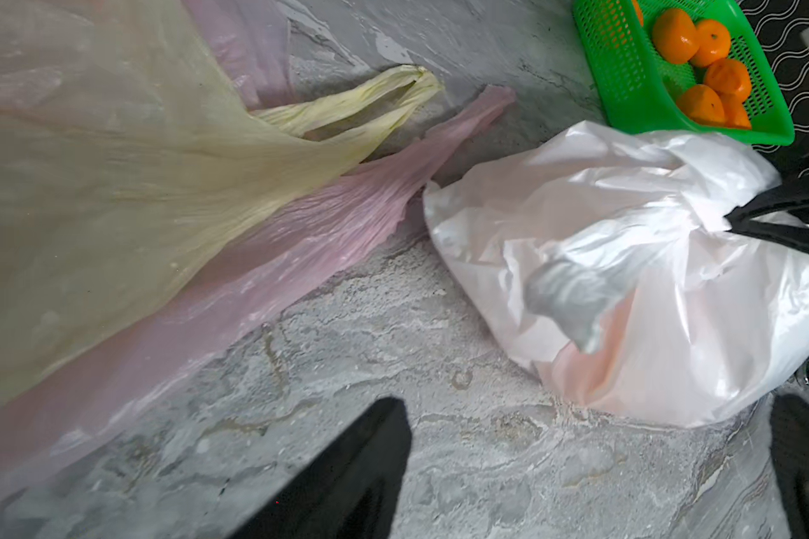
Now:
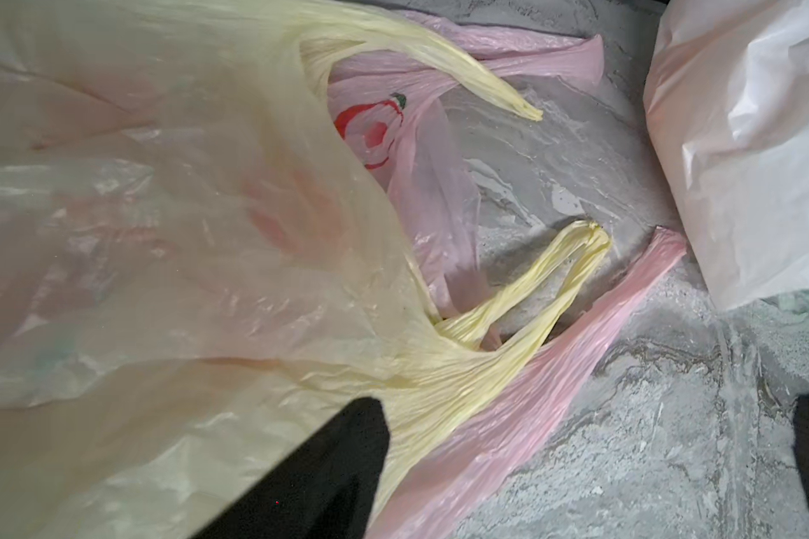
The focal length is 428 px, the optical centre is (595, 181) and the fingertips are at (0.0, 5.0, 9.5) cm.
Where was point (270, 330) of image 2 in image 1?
[2, 72]
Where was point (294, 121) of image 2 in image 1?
out of view
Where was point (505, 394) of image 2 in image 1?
[332, 194]
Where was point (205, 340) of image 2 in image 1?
out of view
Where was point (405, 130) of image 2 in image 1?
out of view
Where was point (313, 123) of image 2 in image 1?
out of view
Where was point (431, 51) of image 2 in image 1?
out of view
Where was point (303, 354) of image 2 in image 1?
[57, 107]
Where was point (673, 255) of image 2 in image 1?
[503, 105]
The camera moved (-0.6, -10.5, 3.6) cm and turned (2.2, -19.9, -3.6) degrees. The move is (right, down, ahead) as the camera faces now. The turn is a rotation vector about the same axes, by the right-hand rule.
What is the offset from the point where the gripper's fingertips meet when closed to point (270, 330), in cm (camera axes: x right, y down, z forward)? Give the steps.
Match in image 1: (2, 72)
Lens distortion: small
Without the rotation = (2, 72) rotated by (-2.2, 19.9, 3.6) degrees = (310, 96)
Disparity in y = 96 − 330 = -234 px
Pixels from centre = 96 − 181 = -85 px
Depth = (focal length × move down − pixels from centre × move ahead) ÷ disparity = (428 × (-10.5) − (-85) × 3.6) ÷ (-234) = (-4494 − (-306)) ÷ (-234) = -4188 ÷ (-234) = 17.9 cm
Right of the camera ≈ -13.6 cm
Down from the camera ≈ 5.9 cm
Offset = (right, down, depth) − fingertips = (-13.6, 5.9, 17.9) − (0.0, 5.0, 9.5) = (-13.6, 0.9, 8.4) cm
Between the fingers? no
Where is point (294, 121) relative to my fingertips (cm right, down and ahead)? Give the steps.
Match in image 1: out of view, so can't triangulate
Estimated depth ≈ 22.0 cm
Right of the camera ≈ -15.5 cm
Down from the camera ≈ -2.9 cm
Offset = (right, down, depth) − fingertips = (-15.5, -2.9, 22.0) − (0.0, 5.0, 9.5) = (-15.5, -7.9, 12.5) cm
Between the fingers? no
